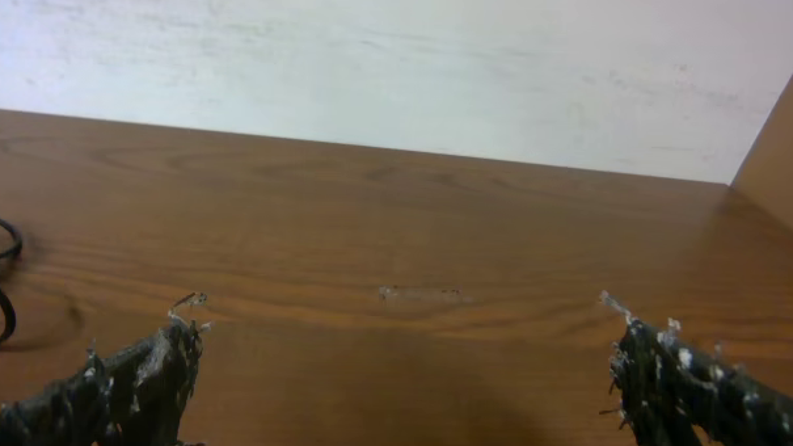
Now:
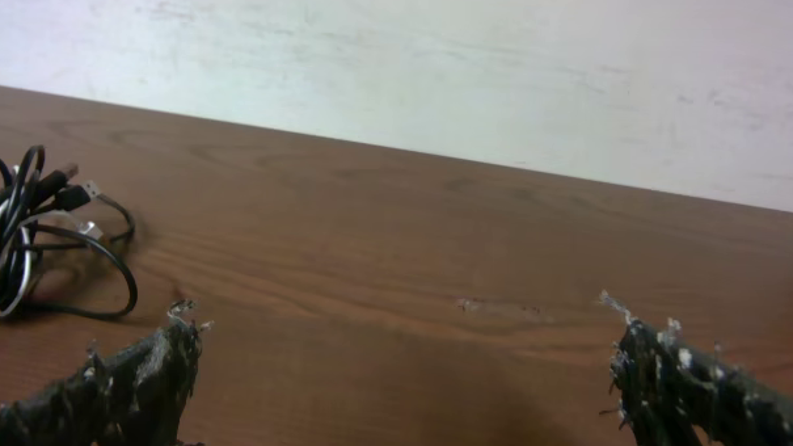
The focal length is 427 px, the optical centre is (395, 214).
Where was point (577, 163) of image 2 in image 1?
[496, 146]
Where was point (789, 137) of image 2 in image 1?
[679, 111]
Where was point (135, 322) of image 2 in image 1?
[19, 347]
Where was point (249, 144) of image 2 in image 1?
[159, 146]
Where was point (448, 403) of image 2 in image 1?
[367, 392]
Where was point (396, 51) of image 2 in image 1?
[308, 42]
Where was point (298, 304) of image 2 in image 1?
[210, 309]
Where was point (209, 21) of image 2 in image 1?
[101, 14]
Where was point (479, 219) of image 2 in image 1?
[401, 207]
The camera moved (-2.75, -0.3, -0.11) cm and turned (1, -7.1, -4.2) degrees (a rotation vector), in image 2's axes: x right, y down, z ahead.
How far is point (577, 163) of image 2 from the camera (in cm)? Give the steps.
Match in image 1: (496, 146)
Lens distortion: small
Corrected for the turn = (496, 146) rotated by (-1, 7.1, 4.2) degrees = (558, 161)
Shift in x = 558 - 577 = -19 px
Pixels from centre = 558 - 395 = 163 px
Depth = (focal length · move right - pixels from centre · move ahead) / shift = (427 · (-2.75) - 163 · (-0.11)) / (-19) = (-1174.25 - (-17.93)) / (-19) = -1156.32 / (-19) = 60.9 cm
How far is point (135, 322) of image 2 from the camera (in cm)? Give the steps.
Match in image 1: (19, 347)
Lens distortion: small
Corrected for the turn = (19, 347) rotated by (-1, 7.1, 4.2) degrees = (95, 319)
Shift in x = 95 - 135 = -40 px
Pixels from centre = 95 - 395 = -300 px
Depth = (focal length · move right - pixels from centre · move ahead) / shift = (427 · (-2.75) - (-300) · (-0.11)) / (-40) = (-1174.25 - 33) / (-40) = -1207.25 / (-40) = 30.2 cm
